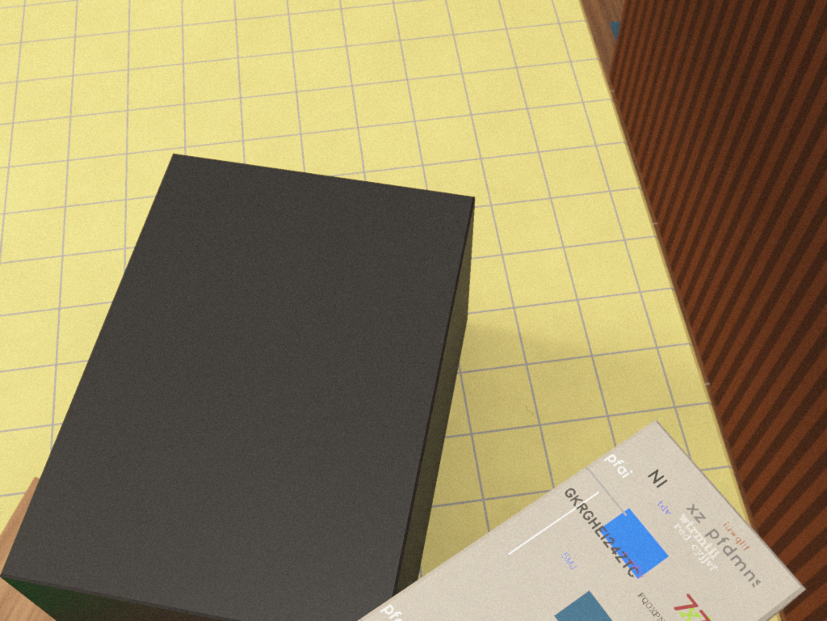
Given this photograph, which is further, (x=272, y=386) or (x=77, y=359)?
(x=77, y=359)

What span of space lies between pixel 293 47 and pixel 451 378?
22.3cm

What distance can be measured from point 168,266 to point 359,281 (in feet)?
0.214

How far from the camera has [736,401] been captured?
1.230m

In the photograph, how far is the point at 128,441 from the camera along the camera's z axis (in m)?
0.302

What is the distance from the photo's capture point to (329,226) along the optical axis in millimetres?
343

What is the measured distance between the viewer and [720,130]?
3.846 ft

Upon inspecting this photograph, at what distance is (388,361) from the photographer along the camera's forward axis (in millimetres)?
315

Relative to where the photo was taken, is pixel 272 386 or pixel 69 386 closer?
pixel 272 386

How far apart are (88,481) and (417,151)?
0.788 feet

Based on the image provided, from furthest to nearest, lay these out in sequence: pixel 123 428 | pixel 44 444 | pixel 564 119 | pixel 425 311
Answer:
pixel 564 119
pixel 44 444
pixel 425 311
pixel 123 428

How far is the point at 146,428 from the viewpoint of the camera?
30.4cm

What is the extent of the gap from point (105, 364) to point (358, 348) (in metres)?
0.081

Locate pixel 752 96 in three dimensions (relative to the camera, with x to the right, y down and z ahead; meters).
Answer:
(0.367, -0.231, 1.073)

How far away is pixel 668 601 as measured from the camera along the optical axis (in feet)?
0.576

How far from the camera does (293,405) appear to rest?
0.308 metres

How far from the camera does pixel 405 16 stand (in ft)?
1.712

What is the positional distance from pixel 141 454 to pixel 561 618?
16.6 centimetres

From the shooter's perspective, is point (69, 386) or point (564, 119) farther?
point (564, 119)

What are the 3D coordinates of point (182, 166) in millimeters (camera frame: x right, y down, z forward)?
(-84, -52, 358)

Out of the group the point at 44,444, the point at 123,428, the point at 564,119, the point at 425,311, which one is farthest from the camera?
the point at 564,119

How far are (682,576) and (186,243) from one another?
0.713 feet

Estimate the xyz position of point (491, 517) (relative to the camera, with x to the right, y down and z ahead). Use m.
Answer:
(0.030, 0.079, 0.380)
